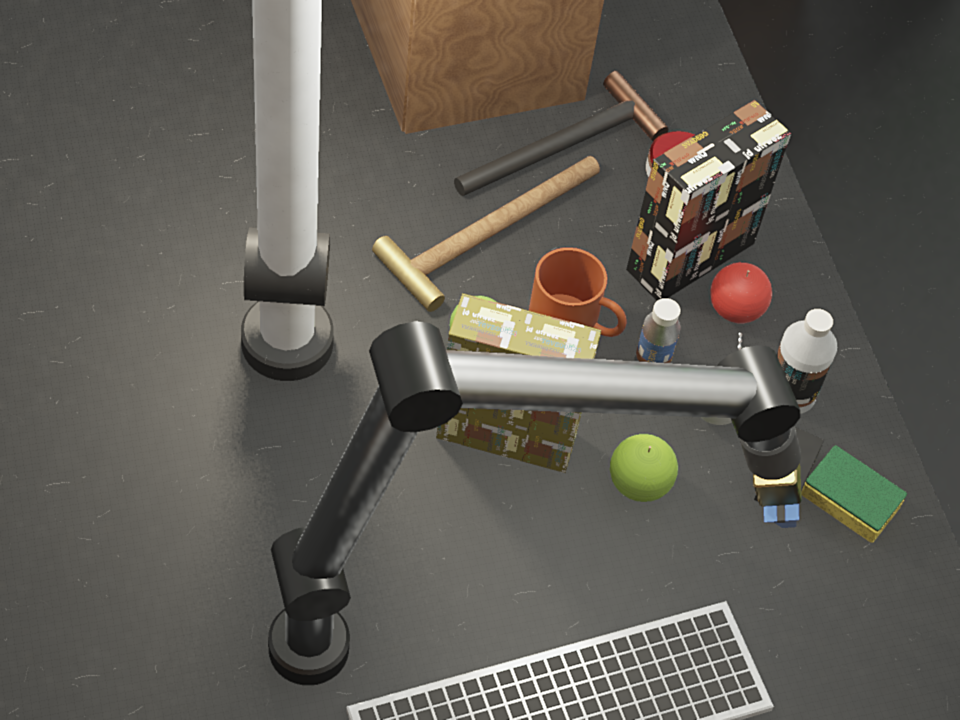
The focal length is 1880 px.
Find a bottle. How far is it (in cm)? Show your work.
Location: (808, 356)
Endpoints: (779, 347), (829, 368)
Span in the image = √((829 - 779)² + (368 - 347)²) = 54 px
True span ≈ 6.1 cm
Distance from the camera = focal length × true span / span in the image = 1880 × 6.1 / 54 = 212.4 cm
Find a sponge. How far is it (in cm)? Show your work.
Location: (853, 493)
Endpoints: (816, 468), (890, 518)
Span in the image = √((890 - 816)² + (518 - 468)²) = 89 px
True span ≈ 9.9 cm
Distance from the camera = focal length × true span / span in the image = 1880 × 9.9 / 89 = 209.1 cm
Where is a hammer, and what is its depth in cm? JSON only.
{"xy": [570, 136], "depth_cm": 241.8}
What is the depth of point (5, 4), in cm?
249.6
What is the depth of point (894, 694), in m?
2.04
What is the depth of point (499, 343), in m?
2.00
